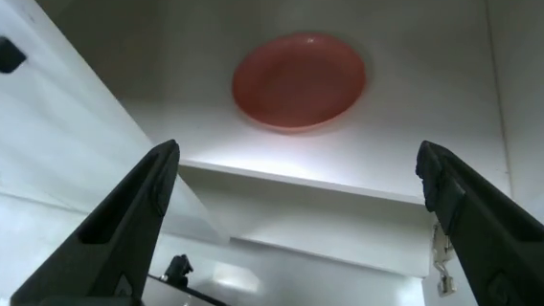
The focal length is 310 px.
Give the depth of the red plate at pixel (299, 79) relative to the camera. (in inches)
Around 15 inches.
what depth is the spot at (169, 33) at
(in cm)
Approximately 49 centimetres.
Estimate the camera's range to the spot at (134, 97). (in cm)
Estimated at 44 centimetres.
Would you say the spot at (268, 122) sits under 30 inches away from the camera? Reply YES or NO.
YES.
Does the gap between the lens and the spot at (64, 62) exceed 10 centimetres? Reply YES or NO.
YES.
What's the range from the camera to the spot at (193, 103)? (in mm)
About 406 millimetres.
